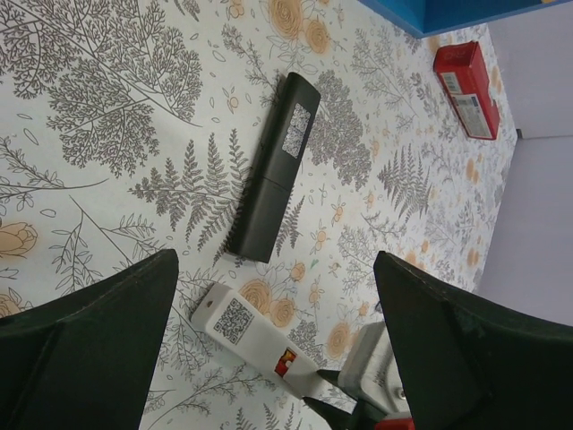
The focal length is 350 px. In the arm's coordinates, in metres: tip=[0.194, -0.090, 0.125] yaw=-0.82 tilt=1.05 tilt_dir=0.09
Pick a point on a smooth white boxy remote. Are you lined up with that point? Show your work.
Smooth white boxy remote: pixel (224, 315)
Where the gripper would land if lowered straight down: (152, 231)
Offset right in the image ≈ 0.040 m
Offset up in the image ≈ -0.062 m
Image right, in the arm's axes = (cos(yaw), sin(yaw)) = (cos(-0.82), sin(-0.82)) = (0.682, -0.731)
Image up, in the arm's axes = (-sin(yaw), cos(yaw)) = (0.731, 0.682)
Move = offset right × image right + offset up × image up = 0.040 × (0.682, -0.731) + (-0.062) × (0.731, 0.682) = (-0.018, -0.072) m
Goal = tip + move = (0.194, -0.090) + (-0.018, -0.072) = (0.176, -0.162) m
Length of the move = √((-0.018)² + (-0.072)²) = 0.074 m
Lined up (within 0.02 m)? 0.074 ≥ 0.02, so no
